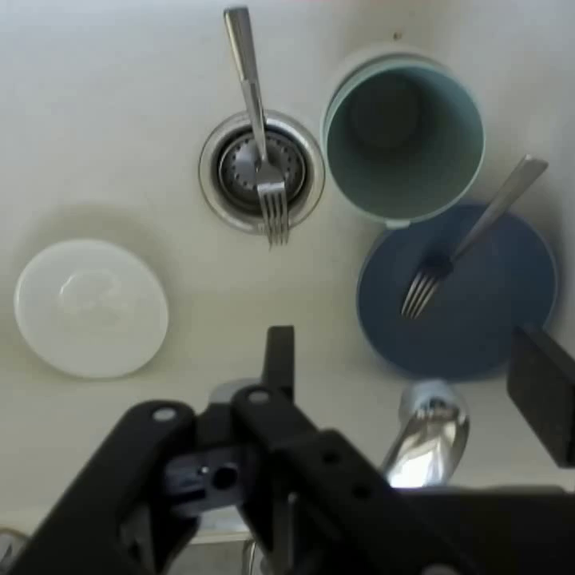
[request] If this photo were placed immediately to the right of another photo, would the blue bowl located at x=493, y=311 be closer to the join than to this photo's outer edge?
[reply] No.
[request] Facing the lens head-on, would the white dish located at x=92, y=311 be off to your left or right?
[reply] Right.
